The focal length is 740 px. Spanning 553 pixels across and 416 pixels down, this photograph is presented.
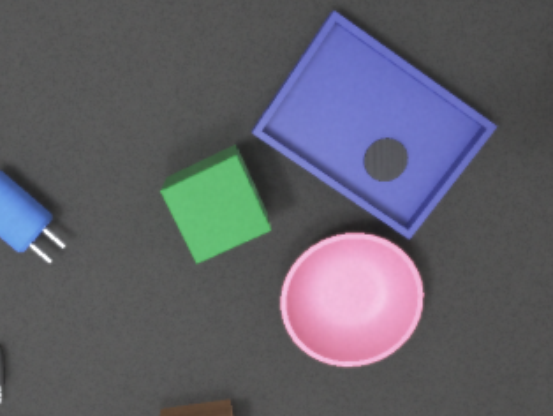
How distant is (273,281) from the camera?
459 mm

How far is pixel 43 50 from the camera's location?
422 mm

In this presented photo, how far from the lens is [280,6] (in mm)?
427

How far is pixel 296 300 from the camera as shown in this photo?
0.451 meters

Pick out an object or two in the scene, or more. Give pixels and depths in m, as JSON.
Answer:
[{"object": "bowl", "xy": [351, 300], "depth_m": 0.461}, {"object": "cube", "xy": [215, 205], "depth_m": 0.401}, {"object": "coin", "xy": [386, 159], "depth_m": 0.443}, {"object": "tray", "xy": [365, 108], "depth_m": 0.439}, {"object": "plug", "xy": [11, 214], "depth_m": 0.414}]

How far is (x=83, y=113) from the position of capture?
43.1 cm

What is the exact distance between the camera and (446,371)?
0.479m
